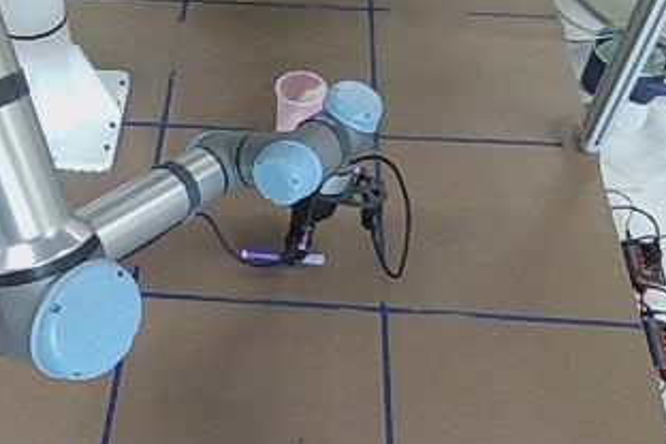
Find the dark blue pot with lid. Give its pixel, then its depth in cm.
(652, 84), 162.9 cm
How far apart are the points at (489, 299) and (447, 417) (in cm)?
22.9
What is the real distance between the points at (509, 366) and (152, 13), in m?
1.065
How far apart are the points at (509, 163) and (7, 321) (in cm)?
103.3
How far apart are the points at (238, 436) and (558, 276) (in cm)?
59.2
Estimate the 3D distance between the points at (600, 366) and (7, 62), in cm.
94.8
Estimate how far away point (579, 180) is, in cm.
140.1
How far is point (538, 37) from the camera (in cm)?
163.8
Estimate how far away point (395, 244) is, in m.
1.317
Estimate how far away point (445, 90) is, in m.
1.550
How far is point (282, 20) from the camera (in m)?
1.686
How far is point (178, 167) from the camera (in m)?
1.008
